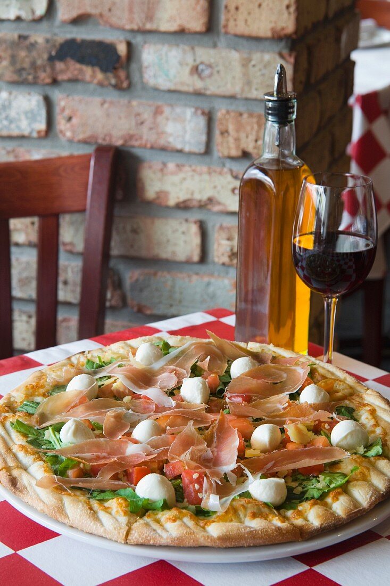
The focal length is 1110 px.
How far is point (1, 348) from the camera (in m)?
1.61
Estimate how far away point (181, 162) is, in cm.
160.8
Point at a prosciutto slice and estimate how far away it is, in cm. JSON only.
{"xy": [293, 458], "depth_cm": 89.3}
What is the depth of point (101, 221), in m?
1.60
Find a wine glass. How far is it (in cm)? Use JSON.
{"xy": [333, 239], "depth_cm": 108.7}
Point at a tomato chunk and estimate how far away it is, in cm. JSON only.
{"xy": [192, 486], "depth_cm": 86.9}
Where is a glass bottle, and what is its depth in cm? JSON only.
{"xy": [273, 233], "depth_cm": 119.0}
